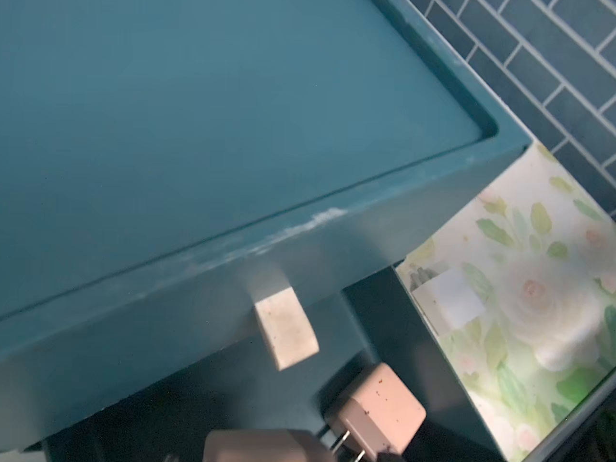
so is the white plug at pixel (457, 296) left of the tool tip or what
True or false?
False
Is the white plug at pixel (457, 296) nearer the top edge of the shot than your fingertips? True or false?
True
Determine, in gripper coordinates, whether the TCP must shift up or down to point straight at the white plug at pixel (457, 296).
Down
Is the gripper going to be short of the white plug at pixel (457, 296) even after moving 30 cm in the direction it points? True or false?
False
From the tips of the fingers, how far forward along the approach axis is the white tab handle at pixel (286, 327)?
1.0 in
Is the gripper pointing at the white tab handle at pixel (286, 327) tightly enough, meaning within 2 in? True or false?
True
